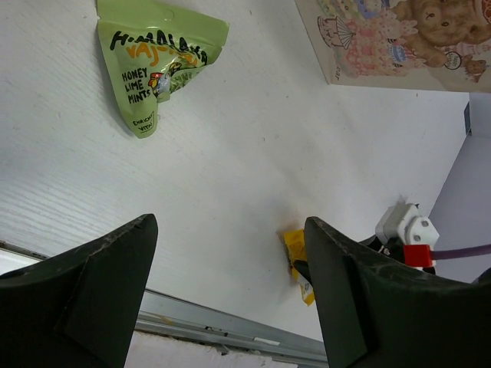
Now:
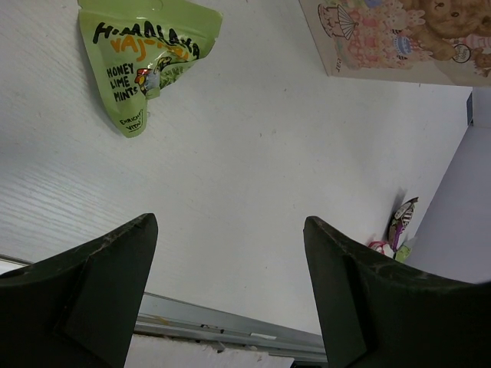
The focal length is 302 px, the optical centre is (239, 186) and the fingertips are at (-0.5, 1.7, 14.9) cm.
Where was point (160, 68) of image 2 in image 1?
[170, 73]
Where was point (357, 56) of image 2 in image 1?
[355, 64]
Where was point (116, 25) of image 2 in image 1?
[131, 34]
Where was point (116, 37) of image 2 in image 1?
[132, 44]
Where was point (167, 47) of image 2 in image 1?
[178, 54]
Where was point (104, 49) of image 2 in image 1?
[120, 55]
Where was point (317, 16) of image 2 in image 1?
[316, 27]
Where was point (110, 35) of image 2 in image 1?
[126, 42]
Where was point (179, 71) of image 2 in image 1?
[188, 77]
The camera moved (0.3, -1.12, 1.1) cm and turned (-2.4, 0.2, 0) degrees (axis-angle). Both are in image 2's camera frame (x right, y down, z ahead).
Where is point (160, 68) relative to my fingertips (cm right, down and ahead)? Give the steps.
In image 1: (170, 73)
Lens distortion: small
With the camera's turn undone = (170, 73) rotated by (2.4, -0.2, 0) degrees = (168, 58)
Shift in y = 58 - 68 = -10 px
Pixels from centre = 58 - 186 = -128 px
Depth = (focal length · move down - pixels from centre · move ahead) / shift = (302 · (-1.12) - (-128) · 1.1) / (-10) = (-338.24 - (-140.8)) / (-10) = -197.44 / (-10) = 19.7 cm
Right of the camera = (x - centre x) · depth / focal length = (160 - 239) · 19.7 / 302 = -5.2 cm
Down from the camera = (y - centre y) · depth / focal length = (68 - 186) · 19.7 / 302 = -7.7 cm
Offset = (right, down, depth) - fingertips = (-5.2, -7.7, 19.7) - (-0.5, 1.7, 14.9) = (-4.7, -9.4, 4.8) cm
Between the fingers? no
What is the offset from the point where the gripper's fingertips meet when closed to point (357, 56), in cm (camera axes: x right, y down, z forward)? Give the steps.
In image 1: (355, 64)
Lens distortion: small
With the camera's turn undone = (355, 64) rotated by (2.4, -0.2, 0) degrees = (356, 49)
Shift in y = 49 - 56 = -7 px, too small to triangulate
Depth by eye ≈ 29.9 cm
Right of the camera ≈ 11.8 cm
Down from the camera ≈ -13.1 cm
Offset = (right, down, depth) - fingertips = (11.8, -13.1, 29.9) - (-0.5, 1.7, 14.9) = (12.3, -14.8, 15.0) cm
Between the fingers? no
